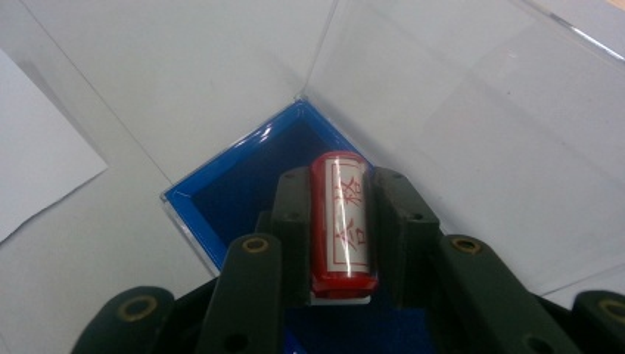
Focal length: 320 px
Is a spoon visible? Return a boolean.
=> False
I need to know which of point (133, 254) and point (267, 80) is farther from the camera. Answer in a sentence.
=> Checking point (133, 254) against point (267, 80), the farther from the camera turns out to be point (267, 80).
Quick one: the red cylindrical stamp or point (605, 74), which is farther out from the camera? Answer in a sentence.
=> Between point (605, 74) and the red cylindrical stamp, the one lying at greater depth is point (605, 74).
